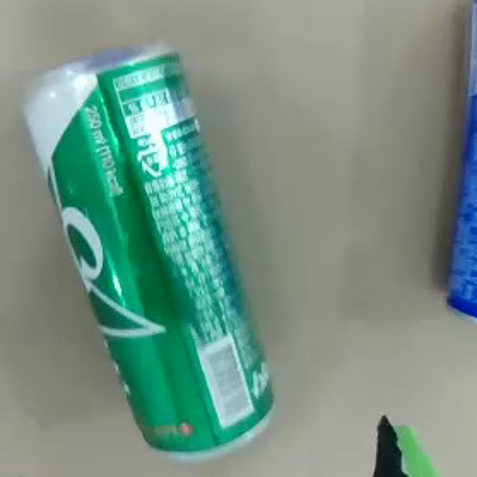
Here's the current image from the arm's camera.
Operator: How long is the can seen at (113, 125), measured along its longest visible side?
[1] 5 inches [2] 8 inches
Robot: 1
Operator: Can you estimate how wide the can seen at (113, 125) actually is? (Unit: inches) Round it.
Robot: 2 inches
